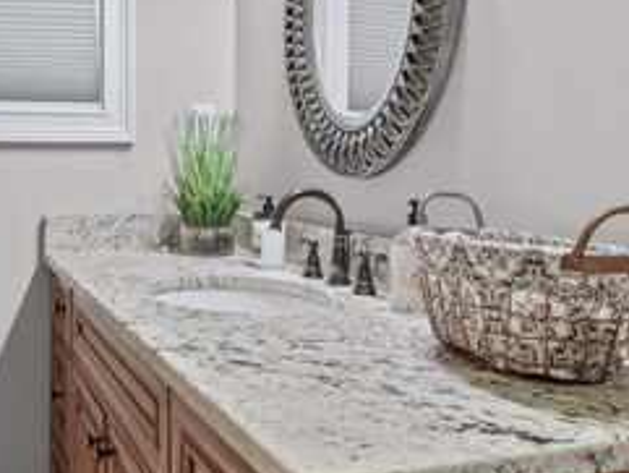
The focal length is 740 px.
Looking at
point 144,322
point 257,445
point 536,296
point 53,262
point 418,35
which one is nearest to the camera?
point 257,445

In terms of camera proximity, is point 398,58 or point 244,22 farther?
point 244,22

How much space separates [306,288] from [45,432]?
3.22 ft

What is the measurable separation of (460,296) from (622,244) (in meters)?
0.26

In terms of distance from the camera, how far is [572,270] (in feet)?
2.83

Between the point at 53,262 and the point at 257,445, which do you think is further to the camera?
the point at 53,262

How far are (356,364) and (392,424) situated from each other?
0.73ft

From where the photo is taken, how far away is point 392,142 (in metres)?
1.48

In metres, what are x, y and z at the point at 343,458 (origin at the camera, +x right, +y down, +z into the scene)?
(0.02, 0.18, 0.66)

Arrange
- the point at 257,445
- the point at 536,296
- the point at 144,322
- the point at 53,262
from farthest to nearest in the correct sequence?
1. the point at 53,262
2. the point at 144,322
3. the point at 536,296
4. the point at 257,445

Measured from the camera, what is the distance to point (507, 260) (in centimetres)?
91

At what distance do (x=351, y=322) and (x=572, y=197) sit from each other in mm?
380

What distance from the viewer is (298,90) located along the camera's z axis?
1797 mm

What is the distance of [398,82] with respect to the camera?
1.44 m

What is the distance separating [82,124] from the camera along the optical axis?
6.42 ft

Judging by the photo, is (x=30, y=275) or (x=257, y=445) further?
(x=30, y=275)

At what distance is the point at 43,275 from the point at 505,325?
1425 millimetres

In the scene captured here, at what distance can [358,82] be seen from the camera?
5.21 ft

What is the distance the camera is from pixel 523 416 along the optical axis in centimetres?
81

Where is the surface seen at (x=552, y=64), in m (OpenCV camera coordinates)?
(0.35, -0.26, 1.18)

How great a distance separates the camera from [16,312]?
1.95m

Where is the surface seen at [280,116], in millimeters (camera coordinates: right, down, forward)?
(-100, -325, 1971)

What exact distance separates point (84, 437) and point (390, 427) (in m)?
0.98
